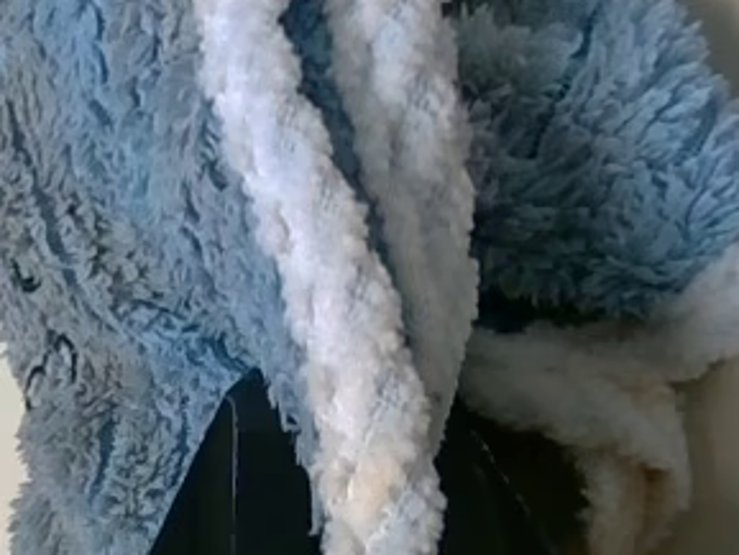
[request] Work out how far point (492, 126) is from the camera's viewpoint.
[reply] 102 millimeters
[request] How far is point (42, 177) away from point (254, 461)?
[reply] 52 millimeters
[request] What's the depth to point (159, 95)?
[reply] 108 millimeters
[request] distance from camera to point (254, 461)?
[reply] 89 millimeters
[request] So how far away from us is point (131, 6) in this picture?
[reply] 112 millimeters
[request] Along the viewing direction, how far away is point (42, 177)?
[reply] 121 millimeters
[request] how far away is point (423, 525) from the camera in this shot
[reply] 78 millimeters
